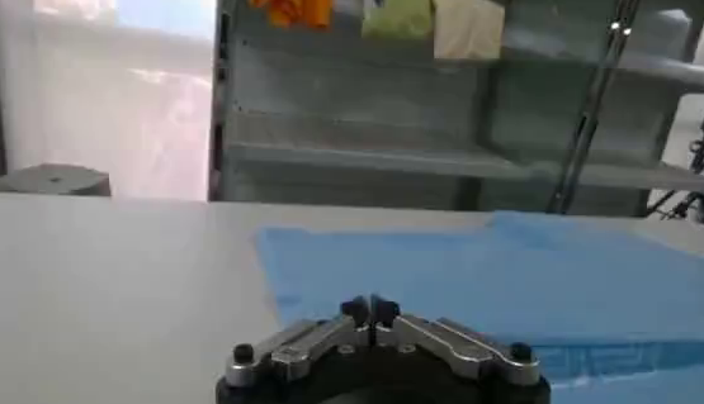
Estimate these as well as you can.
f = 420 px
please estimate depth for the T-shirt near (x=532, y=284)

402 millimetres

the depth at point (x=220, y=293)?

316 millimetres

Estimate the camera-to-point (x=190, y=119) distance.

1446 millimetres

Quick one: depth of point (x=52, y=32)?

1283 millimetres

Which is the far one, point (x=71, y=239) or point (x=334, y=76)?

point (x=334, y=76)

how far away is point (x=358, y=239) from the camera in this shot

441 millimetres

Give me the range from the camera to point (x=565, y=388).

274 millimetres

